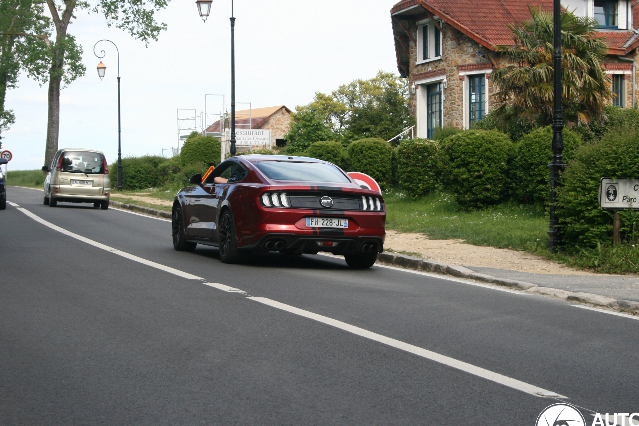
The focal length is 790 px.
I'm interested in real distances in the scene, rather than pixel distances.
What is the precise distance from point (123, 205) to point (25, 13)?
2441cm

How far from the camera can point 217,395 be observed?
461 cm

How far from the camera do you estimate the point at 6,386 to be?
15.8 ft

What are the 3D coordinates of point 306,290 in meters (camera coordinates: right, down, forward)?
(-0.14, 0.85, 8.60)

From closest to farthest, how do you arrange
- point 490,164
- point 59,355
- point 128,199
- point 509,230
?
point 59,355, point 509,230, point 490,164, point 128,199

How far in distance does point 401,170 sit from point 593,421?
18.8m

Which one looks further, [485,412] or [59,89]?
[59,89]

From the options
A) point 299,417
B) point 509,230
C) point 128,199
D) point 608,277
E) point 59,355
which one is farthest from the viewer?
point 128,199

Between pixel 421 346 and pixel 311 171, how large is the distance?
5.79m

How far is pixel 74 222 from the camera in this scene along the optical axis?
741 inches

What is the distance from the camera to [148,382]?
192 inches

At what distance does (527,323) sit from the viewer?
7.02 meters

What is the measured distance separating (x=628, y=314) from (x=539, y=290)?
142cm

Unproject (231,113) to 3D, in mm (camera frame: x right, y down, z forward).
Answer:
(-2688, -3030, 24120)

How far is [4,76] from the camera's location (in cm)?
5837

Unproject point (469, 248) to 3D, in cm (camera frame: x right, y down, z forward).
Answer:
(253, 60, 1337)

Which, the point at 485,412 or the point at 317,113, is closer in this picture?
the point at 485,412

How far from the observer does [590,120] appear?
75.8ft

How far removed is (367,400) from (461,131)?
17.0m

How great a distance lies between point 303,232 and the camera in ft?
33.7

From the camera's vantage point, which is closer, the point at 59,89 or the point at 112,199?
the point at 112,199

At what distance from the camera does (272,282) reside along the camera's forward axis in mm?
9209

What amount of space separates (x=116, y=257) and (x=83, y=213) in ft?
39.6
